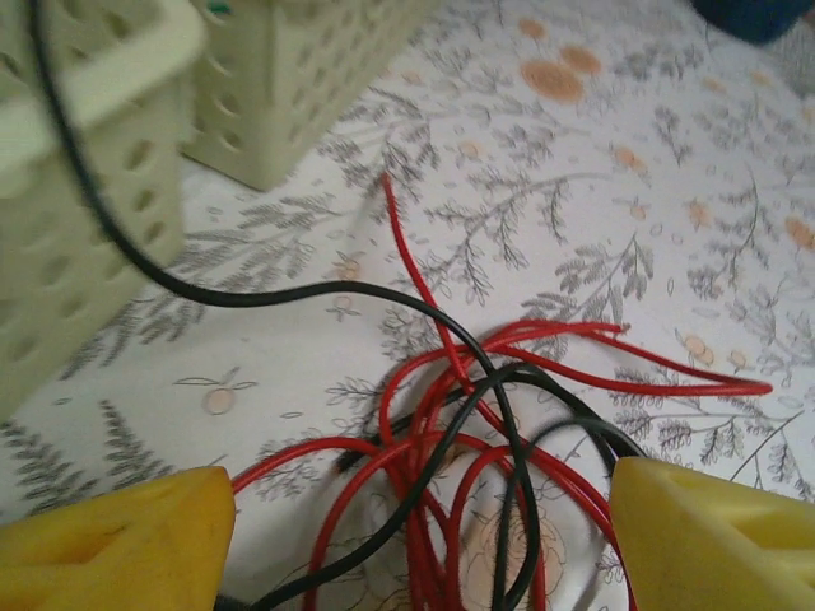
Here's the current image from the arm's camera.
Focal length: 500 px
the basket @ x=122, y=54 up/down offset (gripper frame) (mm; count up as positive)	74
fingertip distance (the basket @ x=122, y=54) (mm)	100
